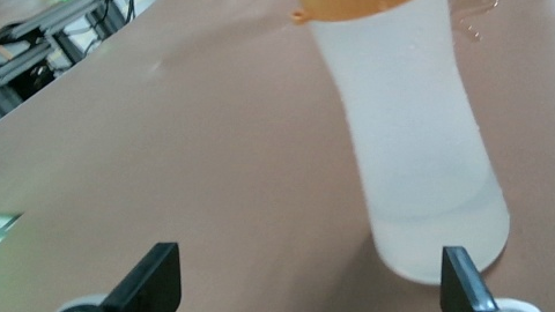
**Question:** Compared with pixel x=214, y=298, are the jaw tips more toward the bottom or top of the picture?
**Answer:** top

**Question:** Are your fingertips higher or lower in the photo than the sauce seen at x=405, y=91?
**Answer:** lower

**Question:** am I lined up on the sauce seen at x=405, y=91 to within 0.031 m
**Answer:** nope

